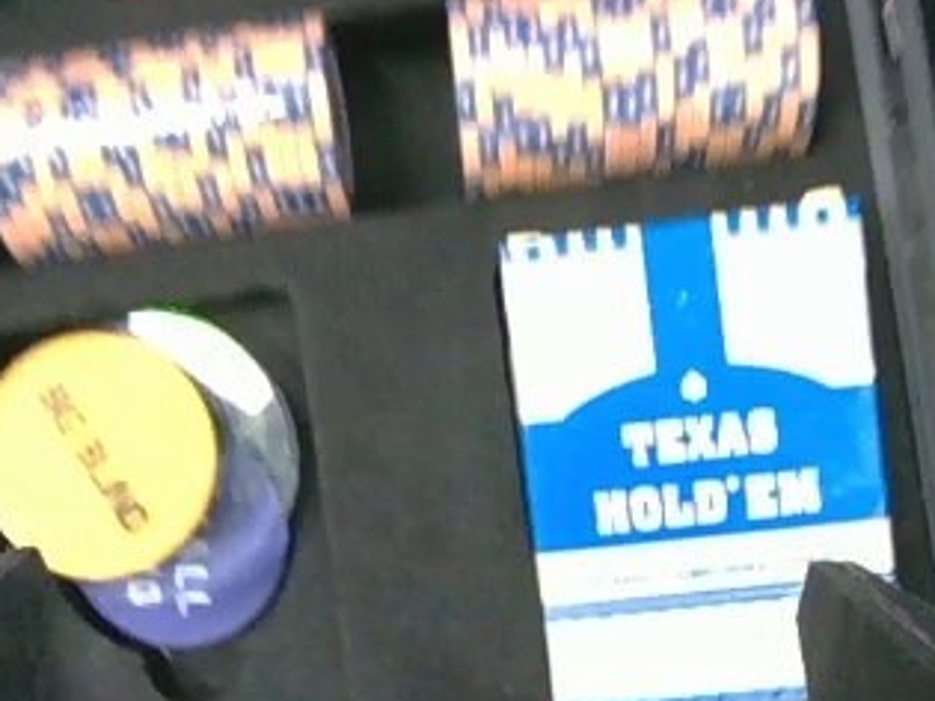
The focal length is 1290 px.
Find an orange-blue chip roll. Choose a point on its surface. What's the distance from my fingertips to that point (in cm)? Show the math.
Where the fingertips would meet: pixel (418, 587), depth ≈ 14.9 cm
Orange-blue chip roll: pixel (152, 141), depth ≈ 24.1 cm
Ahead = object depth − fingertip depth = 24.1 − 14.9 = 9.2 cm
Right of the fingertips ≈ -5.3 cm
Down from the fingertips ≈ -7.2 cm
Distance = √(ahead² + right² + down²) = √(9.2² + (-5.3)² + (-7.2)²) = 12.8 cm
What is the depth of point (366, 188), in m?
0.276
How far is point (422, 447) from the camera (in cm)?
25.4
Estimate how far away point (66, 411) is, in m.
0.255
